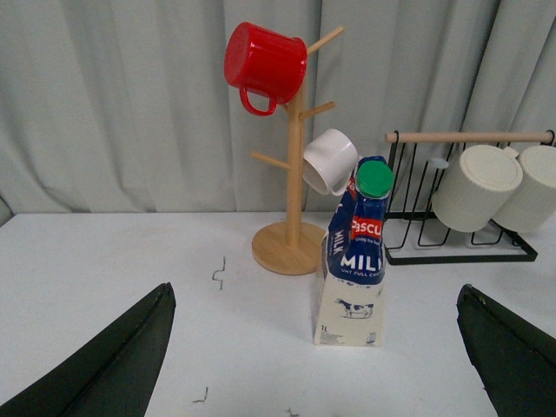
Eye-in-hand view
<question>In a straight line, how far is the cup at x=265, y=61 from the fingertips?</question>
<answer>31.0 cm</answer>
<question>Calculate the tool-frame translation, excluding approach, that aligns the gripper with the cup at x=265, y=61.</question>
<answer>left: 2.1 cm / up: 2.8 cm</answer>
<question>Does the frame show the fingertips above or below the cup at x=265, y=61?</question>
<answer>below</answer>
